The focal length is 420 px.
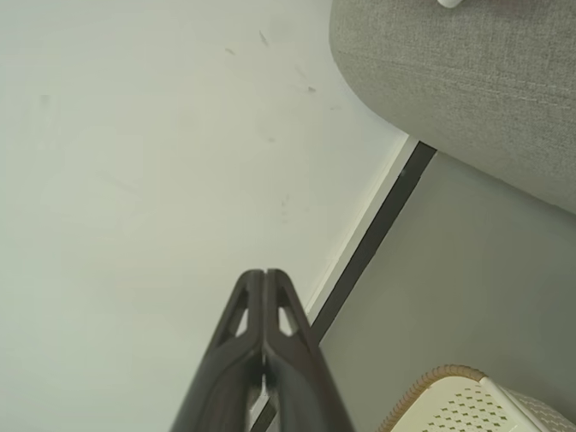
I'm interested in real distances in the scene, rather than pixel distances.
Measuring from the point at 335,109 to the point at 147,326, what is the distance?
49.6cm

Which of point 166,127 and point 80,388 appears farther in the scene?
point 80,388

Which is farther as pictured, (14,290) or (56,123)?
(14,290)

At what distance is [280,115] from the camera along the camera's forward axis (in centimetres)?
63.1

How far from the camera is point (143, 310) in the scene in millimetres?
718

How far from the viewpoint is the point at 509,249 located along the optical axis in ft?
1.80

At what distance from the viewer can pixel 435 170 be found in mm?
719

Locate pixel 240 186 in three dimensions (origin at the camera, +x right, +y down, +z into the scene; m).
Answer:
(-0.074, -0.045, 0.663)

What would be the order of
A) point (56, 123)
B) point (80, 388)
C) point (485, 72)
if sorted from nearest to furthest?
point (485, 72) < point (56, 123) < point (80, 388)

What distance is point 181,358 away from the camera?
2.554 ft

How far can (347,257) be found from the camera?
2.469 feet

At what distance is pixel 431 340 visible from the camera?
1.994 ft

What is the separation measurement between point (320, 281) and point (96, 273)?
1.294 ft

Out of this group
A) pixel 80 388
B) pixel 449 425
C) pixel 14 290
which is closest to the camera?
pixel 449 425

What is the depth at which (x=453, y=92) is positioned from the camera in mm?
300

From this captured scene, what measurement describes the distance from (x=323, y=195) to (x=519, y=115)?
0.46 meters

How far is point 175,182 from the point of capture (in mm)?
638

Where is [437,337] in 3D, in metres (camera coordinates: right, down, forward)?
(0.226, 0.182, 0.602)

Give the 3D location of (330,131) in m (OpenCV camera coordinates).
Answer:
(0.066, -0.129, 0.656)

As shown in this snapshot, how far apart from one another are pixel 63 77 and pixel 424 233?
58.0 centimetres

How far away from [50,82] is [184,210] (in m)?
0.24

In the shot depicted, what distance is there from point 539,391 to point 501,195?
10.56 inches

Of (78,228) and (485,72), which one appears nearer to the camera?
(485,72)
